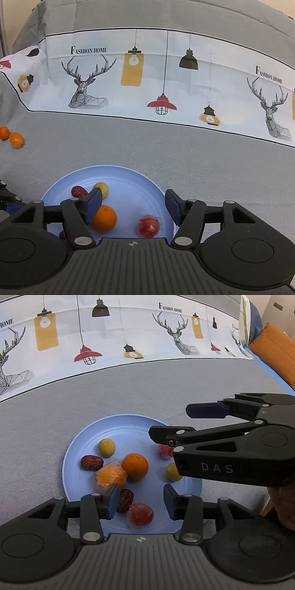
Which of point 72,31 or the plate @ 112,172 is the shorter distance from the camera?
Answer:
The plate @ 112,172
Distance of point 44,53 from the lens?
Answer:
About 0.476 m
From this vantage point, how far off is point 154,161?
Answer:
About 0.330 m
